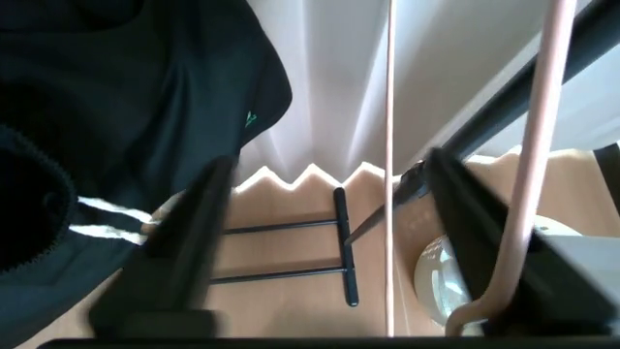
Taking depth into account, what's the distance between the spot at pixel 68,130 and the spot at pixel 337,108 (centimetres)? I'd say 55.2 cm.
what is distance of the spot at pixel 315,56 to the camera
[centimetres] The camera is 58.7 cm from the spot at pixel 315,56.
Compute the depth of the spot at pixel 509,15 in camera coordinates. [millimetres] About 500 mm.
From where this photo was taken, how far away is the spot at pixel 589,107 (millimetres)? Depth: 819 mm.
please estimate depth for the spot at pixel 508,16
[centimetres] Depth: 50.4 cm.
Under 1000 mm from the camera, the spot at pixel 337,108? Yep.
